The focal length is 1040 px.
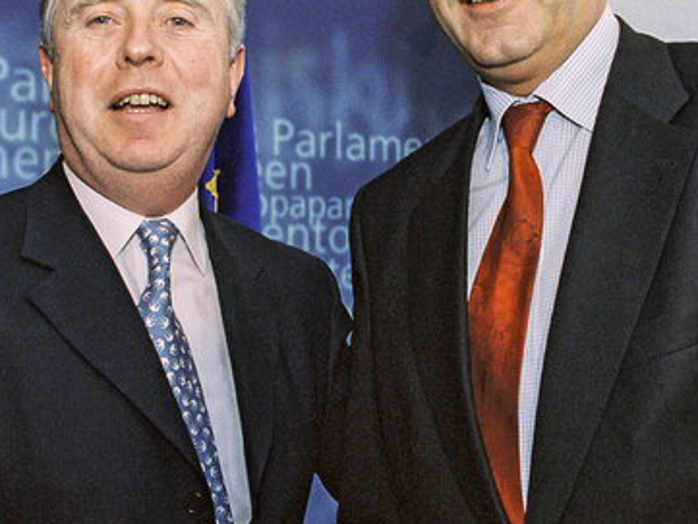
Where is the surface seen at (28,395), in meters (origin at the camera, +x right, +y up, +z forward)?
(-0.46, -0.19, 1.48)

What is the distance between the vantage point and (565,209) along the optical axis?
1507 millimetres

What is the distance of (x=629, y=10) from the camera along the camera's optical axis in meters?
5.73

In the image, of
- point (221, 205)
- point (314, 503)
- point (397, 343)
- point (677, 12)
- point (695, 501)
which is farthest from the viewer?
point (677, 12)

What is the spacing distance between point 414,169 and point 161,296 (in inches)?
18.8

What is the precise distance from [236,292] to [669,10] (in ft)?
15.7

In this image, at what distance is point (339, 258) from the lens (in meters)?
4.10

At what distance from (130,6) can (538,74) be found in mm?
665

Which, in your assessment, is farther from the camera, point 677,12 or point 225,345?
point 677,12

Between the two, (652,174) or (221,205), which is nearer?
(652,174)

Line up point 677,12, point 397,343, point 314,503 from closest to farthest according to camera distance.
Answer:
point 397,343 → point 314,503 → point 677,12

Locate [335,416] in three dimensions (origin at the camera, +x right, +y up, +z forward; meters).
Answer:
(-0.03, -0.27, 1.84)

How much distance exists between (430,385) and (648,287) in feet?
1.16

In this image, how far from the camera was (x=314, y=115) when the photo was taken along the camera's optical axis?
4.01 meters

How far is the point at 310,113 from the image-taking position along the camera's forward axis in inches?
157

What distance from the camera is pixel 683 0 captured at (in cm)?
595

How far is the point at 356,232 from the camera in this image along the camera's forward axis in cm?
181

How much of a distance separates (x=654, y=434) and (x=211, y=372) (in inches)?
27.8

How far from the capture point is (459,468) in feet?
4.87

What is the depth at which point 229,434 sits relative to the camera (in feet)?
5.51

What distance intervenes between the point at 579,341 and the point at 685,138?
314 mm

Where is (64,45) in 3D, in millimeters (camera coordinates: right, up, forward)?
(-474, 361, 1708)

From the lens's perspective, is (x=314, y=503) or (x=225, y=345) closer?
(x=225, y=345)
